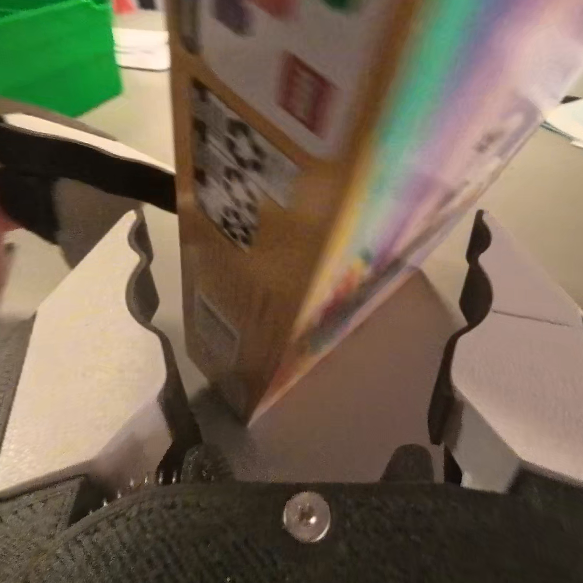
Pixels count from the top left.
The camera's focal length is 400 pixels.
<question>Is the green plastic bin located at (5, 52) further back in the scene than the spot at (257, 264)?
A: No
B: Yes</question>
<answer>B</answer>
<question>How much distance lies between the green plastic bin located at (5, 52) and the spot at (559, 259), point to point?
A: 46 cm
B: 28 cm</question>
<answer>A</answer>
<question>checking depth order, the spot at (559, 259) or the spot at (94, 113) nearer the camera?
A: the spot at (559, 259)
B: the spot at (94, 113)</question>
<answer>A</answer>
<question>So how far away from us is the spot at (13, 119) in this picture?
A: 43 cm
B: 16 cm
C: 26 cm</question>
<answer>B</answer>
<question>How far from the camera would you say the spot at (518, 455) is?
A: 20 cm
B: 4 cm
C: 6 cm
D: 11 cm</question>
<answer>C</answer>
